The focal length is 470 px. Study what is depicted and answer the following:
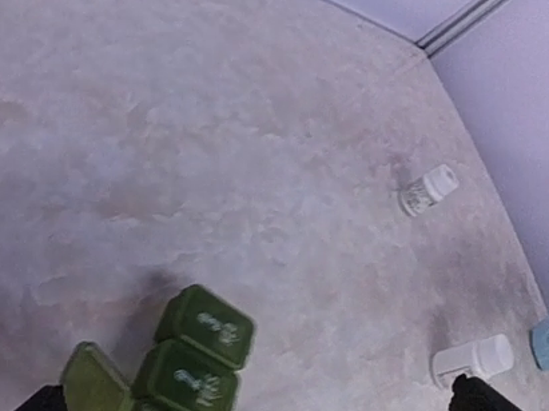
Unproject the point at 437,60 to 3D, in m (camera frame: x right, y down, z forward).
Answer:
(0.298, -0.260, 0.797)

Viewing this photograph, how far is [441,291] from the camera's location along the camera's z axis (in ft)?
1.339

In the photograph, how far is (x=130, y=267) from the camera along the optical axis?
221 mm

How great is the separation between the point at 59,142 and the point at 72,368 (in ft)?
0.422

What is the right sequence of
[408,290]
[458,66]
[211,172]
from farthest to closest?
[458,66], [408,290], [211,172]

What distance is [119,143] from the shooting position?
249 millimetres

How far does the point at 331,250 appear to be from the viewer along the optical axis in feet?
1.080

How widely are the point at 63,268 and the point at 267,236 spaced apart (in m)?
0.133

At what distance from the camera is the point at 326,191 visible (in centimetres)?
35.8

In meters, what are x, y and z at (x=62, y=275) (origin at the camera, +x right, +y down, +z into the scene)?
(-0.094, 0.032, 0.195)

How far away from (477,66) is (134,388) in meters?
0.764

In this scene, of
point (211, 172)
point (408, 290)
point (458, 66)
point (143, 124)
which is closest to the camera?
point (143, 124)

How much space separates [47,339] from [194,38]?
24.6 cm

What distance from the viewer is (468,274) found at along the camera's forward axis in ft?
1.513

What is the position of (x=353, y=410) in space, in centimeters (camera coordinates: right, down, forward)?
(4.9, 12.7, 27.3)

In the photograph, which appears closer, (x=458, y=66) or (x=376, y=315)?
(x=376, y=315)

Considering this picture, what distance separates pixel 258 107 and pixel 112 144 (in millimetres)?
135

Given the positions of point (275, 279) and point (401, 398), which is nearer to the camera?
point (275, 279)

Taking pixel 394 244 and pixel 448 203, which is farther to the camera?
pixel 448 203

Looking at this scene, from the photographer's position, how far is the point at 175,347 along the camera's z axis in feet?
0.621

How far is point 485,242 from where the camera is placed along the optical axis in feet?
1.745

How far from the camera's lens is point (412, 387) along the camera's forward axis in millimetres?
319

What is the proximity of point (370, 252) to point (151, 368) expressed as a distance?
0.721 feet
